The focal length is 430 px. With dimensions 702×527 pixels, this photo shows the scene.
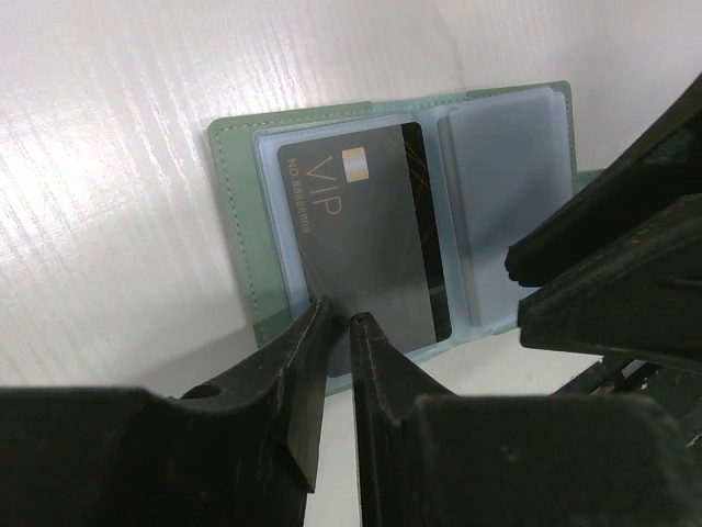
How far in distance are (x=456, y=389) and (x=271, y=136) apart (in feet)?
0.44

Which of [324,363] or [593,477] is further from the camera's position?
[324,363]

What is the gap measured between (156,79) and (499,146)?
12.6 cm

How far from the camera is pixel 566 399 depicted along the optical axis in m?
0.03

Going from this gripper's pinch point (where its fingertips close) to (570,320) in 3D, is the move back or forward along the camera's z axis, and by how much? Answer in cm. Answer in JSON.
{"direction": "back", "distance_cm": 3.9}

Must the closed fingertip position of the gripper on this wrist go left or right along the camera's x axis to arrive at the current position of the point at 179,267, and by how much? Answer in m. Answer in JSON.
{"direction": "left", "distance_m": 0.050}

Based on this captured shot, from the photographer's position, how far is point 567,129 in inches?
7.46

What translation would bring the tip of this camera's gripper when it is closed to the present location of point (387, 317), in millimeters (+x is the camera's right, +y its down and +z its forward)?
(19, 0, 13)

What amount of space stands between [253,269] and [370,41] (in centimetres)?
9.4

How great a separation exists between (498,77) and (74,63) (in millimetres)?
157

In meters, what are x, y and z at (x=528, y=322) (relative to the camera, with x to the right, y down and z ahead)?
(0.047, 0.014, 0.114)

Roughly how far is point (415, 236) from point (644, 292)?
78 mm

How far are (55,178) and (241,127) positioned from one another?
0.06 meters

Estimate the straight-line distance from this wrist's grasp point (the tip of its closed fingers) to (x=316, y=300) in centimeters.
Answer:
1.0

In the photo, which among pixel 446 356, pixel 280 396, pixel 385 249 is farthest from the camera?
pixel 446 356

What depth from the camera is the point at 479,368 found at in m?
0.20

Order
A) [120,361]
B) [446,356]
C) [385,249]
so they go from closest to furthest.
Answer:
1. [120,361]
2. [385,249]
3. [446,356]

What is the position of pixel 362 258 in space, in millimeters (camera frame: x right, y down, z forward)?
(3, -4, 155)

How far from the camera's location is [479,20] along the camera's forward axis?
6.93 inches

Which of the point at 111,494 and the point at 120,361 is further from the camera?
the point at 120,361

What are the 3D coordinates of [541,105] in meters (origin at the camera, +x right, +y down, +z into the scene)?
(0.079, -0.069, 0.179)

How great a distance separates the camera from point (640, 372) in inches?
10.25

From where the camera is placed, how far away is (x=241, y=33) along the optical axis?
0.14m

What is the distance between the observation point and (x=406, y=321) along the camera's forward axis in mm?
166

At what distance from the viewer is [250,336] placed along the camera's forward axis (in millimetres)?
151

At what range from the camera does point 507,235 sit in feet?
0.58

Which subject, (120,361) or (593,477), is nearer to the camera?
(593,477)
